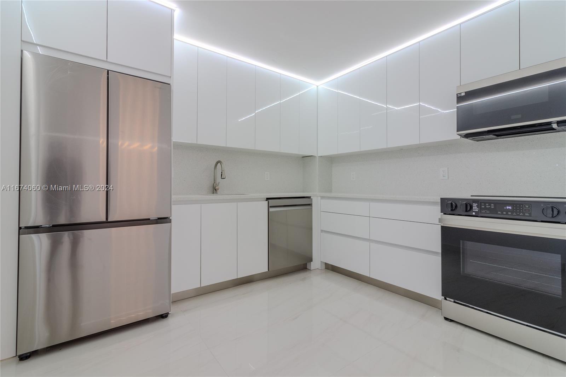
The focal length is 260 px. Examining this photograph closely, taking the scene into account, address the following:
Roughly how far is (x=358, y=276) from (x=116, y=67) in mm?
2892

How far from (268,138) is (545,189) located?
100 inches

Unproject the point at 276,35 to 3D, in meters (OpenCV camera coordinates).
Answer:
(-0.07, -1.45, 2.45)

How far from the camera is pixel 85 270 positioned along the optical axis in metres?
1.67

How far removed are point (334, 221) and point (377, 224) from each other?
1.90 feet

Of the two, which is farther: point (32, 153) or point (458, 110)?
point (458, 110)

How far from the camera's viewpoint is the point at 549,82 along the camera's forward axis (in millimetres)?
1621

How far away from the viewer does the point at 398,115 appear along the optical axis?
269 cm

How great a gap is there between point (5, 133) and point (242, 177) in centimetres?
209

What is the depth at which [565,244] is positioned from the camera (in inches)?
57.4

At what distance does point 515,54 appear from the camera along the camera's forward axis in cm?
195

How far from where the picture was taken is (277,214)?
2.89 meters

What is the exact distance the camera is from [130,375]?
1383mm

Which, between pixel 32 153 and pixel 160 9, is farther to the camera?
pixel 160 9

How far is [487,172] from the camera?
227 centimetres

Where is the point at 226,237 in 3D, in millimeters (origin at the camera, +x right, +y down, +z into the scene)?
(-554, 482, 2539)

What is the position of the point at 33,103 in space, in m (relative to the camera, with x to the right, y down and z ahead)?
(-1.47, -0.50, 1.53)

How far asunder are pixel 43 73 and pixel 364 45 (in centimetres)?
261

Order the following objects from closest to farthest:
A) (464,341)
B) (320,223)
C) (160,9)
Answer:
(464,341), (160,9), (320,223)

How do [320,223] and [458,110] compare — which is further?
[320,223]

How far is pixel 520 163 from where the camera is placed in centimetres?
209

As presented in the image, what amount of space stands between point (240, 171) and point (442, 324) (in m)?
2.48

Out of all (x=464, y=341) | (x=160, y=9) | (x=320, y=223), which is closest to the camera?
(x=464, y=341)
